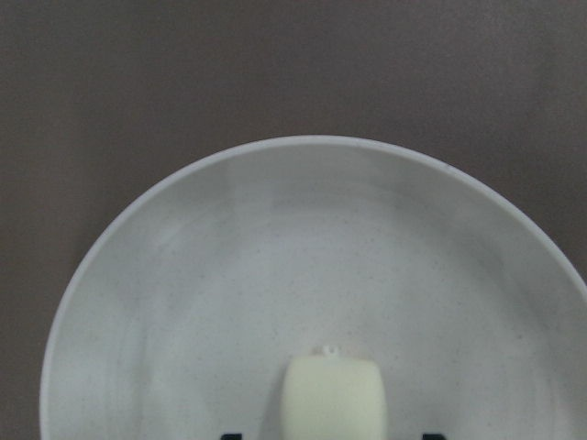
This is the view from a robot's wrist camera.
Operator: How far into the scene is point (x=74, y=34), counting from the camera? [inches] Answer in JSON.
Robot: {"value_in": 7.1}
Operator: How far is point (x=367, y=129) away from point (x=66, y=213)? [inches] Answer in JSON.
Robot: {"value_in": 5.2}
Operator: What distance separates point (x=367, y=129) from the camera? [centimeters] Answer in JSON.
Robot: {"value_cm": 16.6}
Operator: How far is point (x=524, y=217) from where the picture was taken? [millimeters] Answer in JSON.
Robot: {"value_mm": 132}
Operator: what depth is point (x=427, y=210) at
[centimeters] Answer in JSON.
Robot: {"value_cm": 15.1}
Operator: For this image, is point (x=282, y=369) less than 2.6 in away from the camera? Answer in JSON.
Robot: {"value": false}
